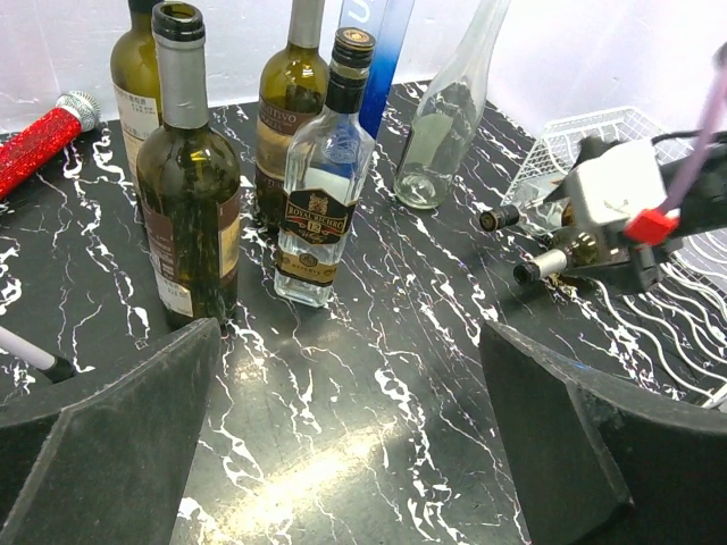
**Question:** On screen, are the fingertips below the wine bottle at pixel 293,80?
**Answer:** Yes.

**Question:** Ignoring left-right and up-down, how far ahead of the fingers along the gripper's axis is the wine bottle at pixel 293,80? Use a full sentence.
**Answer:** Along where the gripper points, the separation between its tips and the wine bottle at pixel 293,80 is 32.4 centimeters.

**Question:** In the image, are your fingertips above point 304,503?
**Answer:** Yes.

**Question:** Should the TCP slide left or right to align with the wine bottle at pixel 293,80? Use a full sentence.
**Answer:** To reach the wine bottle at pixel 293,80, the hand has to go left.

